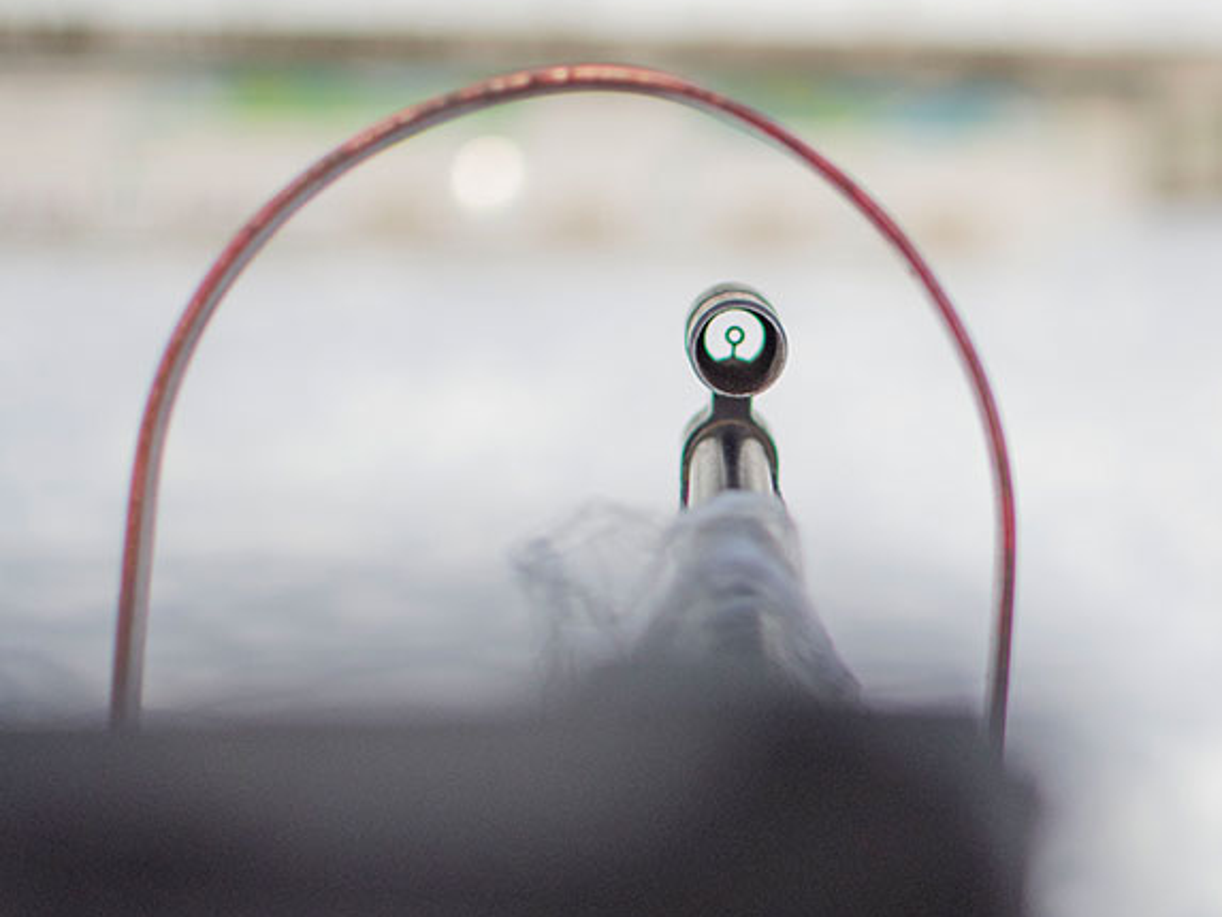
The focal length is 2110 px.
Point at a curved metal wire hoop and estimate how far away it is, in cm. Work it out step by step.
Position in the image: (438, 116)
Opposite edges: (156, 372), (950, 308)
Apparent size = sqrt((950 - 156)^2 + (372 - 308)^2) = 797 px
Actual size: about 15.5 cm
Distance from the camera = focal length * actual size / apparent size = 2110 * 15.5 / 797 = 41.0 cm
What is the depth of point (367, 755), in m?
0.337
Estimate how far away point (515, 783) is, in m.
0.338
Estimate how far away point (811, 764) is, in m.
0.338
